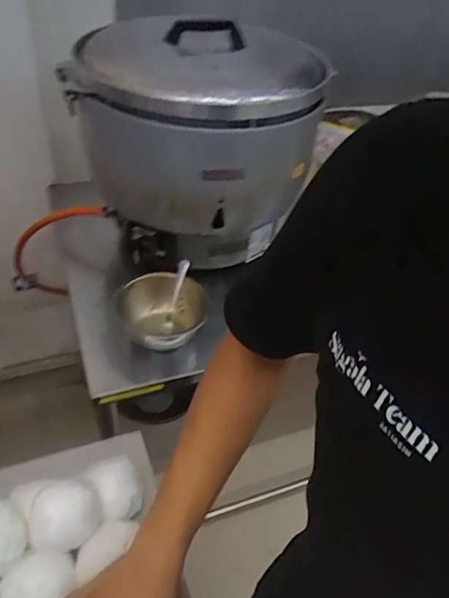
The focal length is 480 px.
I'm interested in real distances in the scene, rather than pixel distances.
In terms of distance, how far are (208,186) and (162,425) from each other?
83.9 centimetres

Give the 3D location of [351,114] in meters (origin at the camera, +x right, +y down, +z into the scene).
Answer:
(0.325, -0.473, 1.230)

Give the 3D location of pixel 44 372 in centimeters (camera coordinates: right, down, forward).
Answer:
(-65.1, 26.7, 174.2)

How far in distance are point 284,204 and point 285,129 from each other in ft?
0.574

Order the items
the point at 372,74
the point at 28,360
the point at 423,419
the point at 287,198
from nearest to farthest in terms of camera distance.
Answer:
the point at 423,419
the point at 287,198
the point at 372,74
the point at 28,360

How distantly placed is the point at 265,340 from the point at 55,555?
0.382 metres

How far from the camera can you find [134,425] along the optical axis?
4.518 ft

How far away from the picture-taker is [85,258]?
4.012 feet

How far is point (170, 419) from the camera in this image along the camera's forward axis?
1.399 meters

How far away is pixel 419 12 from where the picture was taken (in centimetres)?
123.0

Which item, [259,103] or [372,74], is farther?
[372,74]

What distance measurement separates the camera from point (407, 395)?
49.3cm

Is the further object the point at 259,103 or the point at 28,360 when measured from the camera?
the point at 28,360

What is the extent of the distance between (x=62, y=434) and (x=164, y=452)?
0.619 m

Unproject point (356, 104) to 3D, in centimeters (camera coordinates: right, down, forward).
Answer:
(34.1, -50.2, 124.1)

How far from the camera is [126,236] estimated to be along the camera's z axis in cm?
100.9

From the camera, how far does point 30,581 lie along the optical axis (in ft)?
1.846

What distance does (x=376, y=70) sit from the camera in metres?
1.223

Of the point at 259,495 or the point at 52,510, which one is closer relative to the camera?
the point at 52,510

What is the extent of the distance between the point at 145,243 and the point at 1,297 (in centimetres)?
72.5

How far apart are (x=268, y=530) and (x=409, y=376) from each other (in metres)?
1.163

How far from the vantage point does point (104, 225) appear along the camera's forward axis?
1.126 metres

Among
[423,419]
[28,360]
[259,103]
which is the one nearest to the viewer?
[423,419]
